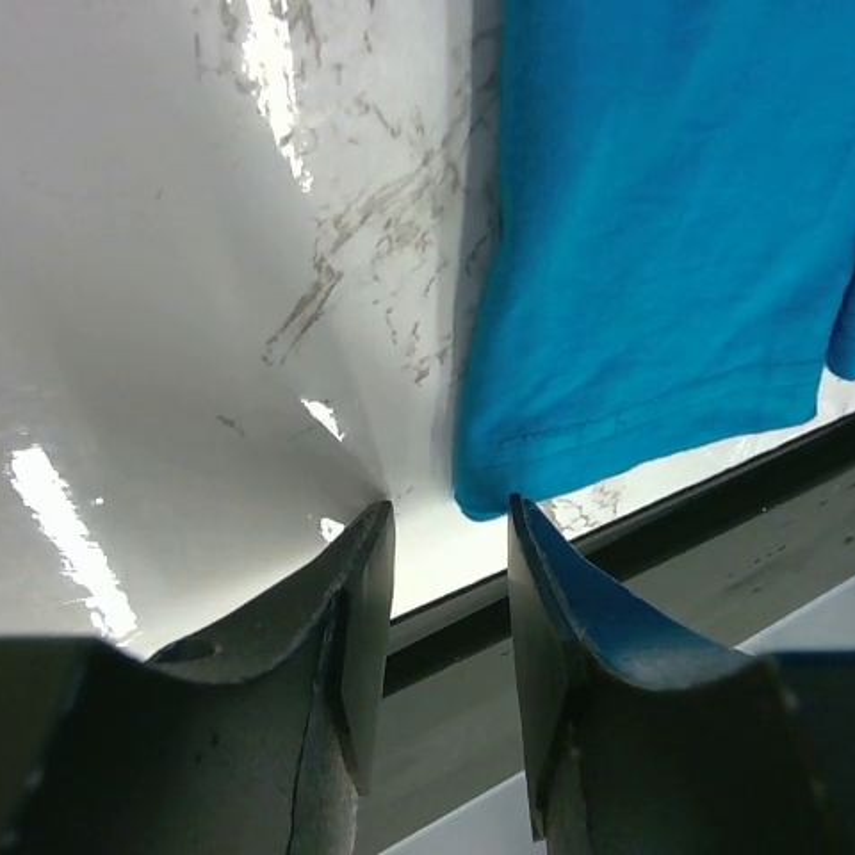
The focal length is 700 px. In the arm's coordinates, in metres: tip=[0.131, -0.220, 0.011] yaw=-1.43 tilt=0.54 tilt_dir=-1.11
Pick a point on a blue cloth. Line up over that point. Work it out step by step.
Blue cloth: pixel (715, 195)
Where the gripper would land: (429, 496)
Gap right in the image ≈ 0.060 m
Gap up in the image ≈ 0.058 m
Image right, in the arm's axes = (cos(yaw), sin(yaw)) = (cos(-1.43), sin(-1.43)) = (0.140, -0.990)
Image up, in the arm's axes = (-sin(yaw), cos(yaw)) = (0.990, 0.140)
Move = gap right · image right + gap up · image up = 0.060 · (0.140, -0.990) + 0.058 · (0.990, 0.140) = (0.066, -0.051) m
Target = tip + move = (0.131, -0.220) + (0.066, -0.051) = (0.197, -0.271) m
Length of the move = √(0.066² + (-0.051)²) = 0.083 m
Lined up before moving (within 0.02 m)? 0.083 ≥ 0.02, so no
